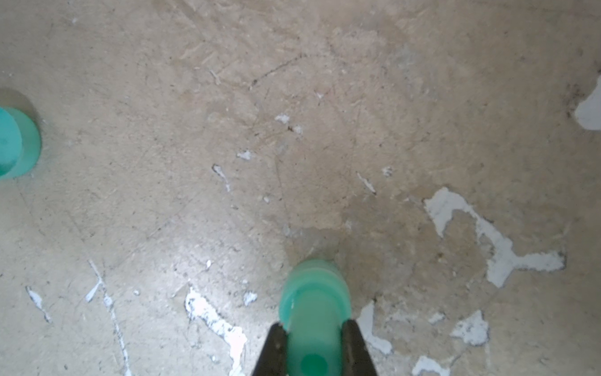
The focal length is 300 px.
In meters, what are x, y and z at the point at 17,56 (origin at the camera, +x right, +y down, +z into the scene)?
(-0.109, -0.047, 0.116)

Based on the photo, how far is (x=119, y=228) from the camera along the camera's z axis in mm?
124

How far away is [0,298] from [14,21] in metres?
0.10

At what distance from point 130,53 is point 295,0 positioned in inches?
2.62

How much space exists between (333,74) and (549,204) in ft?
0.33

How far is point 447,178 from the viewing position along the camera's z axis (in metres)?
0.12

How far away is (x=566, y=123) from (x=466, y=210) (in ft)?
0.17

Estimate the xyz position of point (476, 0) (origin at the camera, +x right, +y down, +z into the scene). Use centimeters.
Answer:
(6.9, -6.8, 11.1)

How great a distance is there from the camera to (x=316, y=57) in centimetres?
11.5

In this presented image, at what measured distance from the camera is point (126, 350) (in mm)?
130

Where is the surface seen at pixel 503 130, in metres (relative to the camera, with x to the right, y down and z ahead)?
(0.081, -0.021, 0.117)

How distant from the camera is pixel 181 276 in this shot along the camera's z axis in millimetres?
126

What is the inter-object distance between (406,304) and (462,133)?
68mm

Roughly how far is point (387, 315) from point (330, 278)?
34 mm

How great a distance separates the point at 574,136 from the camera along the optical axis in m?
0.12

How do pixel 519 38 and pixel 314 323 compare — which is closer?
pixel 314 323

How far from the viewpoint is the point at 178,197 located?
0.400ft

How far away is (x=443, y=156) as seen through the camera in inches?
4.65

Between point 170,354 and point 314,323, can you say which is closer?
point 314,323

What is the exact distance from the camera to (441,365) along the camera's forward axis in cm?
12.8

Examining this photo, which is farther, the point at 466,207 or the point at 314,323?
the point at 466,207
